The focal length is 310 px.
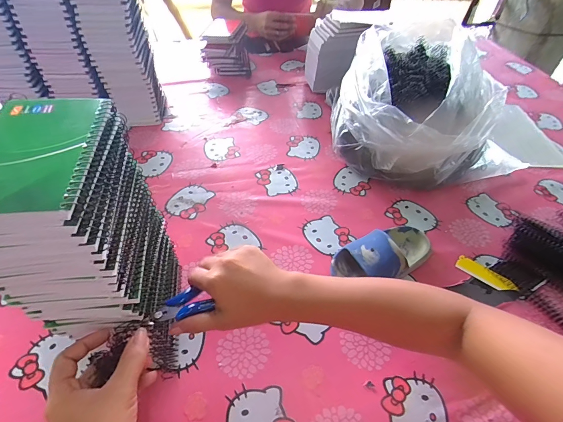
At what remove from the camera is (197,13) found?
150.5cm

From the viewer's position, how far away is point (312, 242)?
0.529 meters

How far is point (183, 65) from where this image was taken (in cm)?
110.4

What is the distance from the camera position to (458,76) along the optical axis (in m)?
0.552

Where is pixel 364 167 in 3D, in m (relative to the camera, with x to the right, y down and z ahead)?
(0.160, -0.084, 0.606)

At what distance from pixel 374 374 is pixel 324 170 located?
385mm

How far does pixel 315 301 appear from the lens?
12.71 inches

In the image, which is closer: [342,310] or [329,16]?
[342,310]

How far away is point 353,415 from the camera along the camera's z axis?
0.364 metres

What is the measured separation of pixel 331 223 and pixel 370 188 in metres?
0.123

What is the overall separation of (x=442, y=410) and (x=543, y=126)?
77.8cm

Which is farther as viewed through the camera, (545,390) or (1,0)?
(1,0)

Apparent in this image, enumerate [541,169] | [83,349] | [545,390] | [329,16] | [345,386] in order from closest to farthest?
[545,390], [83,349], [345,386], [541,169], [329,16]

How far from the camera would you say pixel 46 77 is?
62.1 cm

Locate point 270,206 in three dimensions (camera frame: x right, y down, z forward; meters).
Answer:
(-0.021, -0.008, 0.580)

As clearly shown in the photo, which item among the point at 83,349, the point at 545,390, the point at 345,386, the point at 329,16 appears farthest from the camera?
the point at 329,16

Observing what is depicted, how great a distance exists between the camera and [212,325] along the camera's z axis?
324 mm

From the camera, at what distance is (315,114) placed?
0.791 meters

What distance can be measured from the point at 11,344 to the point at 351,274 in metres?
0.464

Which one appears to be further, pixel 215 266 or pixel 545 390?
pixel 215 266

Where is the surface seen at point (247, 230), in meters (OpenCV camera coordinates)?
(-0.059, 0.034, 0.538)

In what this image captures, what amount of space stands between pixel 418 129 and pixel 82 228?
49.6 cm

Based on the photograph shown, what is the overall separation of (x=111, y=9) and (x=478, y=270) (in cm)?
76.2
